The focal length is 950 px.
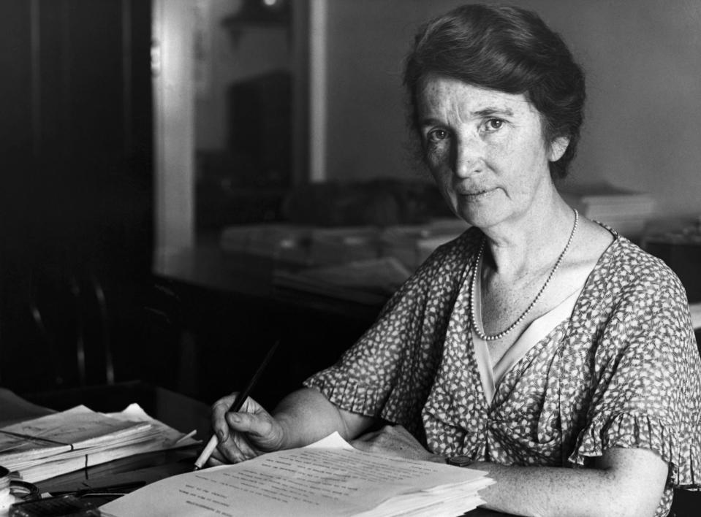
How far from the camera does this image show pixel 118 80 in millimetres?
3576

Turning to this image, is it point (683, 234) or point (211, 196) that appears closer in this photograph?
point (683, 234)

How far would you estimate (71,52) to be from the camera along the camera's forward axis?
11.8ft

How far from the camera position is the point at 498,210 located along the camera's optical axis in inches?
52.9

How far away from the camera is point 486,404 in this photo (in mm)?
1371

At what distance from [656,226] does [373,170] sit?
44.6 inches

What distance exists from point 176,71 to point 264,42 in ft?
1.22

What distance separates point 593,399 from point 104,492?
0.62m

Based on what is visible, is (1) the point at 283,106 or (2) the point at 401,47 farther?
(1) the point at 283,106

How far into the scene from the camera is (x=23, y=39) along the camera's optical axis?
3.55 m

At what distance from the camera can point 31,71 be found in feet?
11.8

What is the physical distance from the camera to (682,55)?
166 centimetres

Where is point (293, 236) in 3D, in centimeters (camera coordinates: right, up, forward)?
(-17, 7, 285)

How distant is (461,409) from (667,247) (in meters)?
0.55

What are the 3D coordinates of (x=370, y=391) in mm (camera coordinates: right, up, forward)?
(34, -219, 1575)

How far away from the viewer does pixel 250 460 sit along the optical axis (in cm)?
120

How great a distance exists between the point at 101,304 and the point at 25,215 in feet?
1.66

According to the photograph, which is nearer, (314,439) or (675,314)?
(675,314)

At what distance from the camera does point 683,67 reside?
1.66 metres

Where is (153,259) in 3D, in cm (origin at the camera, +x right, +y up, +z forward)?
(-71, 0, 343)

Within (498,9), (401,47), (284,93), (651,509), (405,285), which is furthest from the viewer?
(284,93)

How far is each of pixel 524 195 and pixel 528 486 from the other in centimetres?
42

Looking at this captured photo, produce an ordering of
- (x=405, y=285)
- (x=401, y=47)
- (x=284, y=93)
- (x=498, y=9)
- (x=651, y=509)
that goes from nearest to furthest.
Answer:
1. (x=651, y=509)
2. (x=498, y=9)
3. (x=405, y=285)
4. (x=401, y=47)
5. (x=284, y=93)
